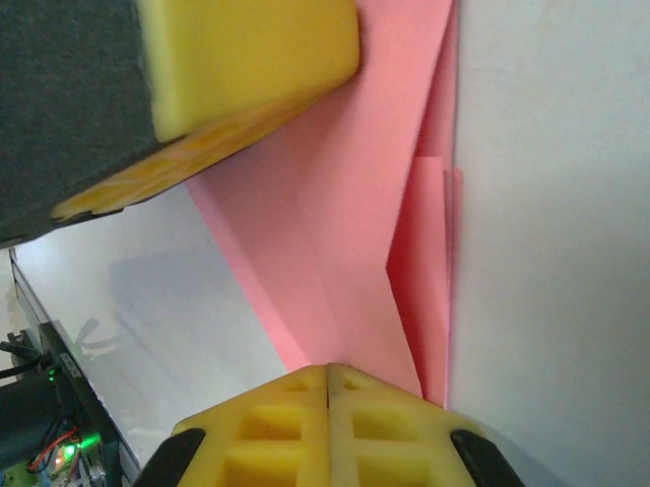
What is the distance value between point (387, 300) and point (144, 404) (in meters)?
0.19

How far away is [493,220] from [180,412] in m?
0.17

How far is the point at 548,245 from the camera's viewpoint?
5.7 centimetres

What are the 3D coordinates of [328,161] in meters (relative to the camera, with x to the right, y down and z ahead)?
(0.001, -0.017, 0.085)

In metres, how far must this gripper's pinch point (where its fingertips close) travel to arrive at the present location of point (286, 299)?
0.02

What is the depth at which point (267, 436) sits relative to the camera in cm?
7.4

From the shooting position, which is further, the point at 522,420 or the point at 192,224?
the point at 192,224

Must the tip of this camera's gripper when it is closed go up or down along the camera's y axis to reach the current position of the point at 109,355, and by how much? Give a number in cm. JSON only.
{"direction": "down", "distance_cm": 3.7}

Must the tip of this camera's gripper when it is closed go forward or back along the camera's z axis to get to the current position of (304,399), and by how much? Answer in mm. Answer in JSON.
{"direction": "back", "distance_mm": 20}

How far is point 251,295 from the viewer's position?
11.7 cm

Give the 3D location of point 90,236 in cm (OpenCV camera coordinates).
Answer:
(-13.8, -0.4, 23.5)

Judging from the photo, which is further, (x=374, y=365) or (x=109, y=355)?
(x=109, y=355)

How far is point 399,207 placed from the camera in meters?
0.07

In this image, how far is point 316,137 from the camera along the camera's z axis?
86 mm

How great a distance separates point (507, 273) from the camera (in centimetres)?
6.2

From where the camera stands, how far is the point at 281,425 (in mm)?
73

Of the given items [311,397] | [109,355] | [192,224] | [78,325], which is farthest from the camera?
[78,325]

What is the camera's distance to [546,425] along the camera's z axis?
0.202ft

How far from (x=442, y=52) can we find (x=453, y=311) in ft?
0.14

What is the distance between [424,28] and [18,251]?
58.3 cm

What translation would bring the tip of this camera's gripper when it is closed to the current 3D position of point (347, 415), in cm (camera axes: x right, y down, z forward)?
(0.3, -0.4, -2.5)

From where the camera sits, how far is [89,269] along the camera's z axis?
250 mm

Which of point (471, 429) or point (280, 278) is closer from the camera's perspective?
point (471, 429)

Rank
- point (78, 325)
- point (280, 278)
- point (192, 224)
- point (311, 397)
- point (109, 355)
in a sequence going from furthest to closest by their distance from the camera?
point (78, 325) → point (109, 355) → point (192, 224) → point (280, 278) → point (311, 397)

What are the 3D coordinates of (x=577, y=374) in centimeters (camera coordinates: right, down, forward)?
(3.7, 1.9, 5.7)

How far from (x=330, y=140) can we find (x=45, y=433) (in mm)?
354
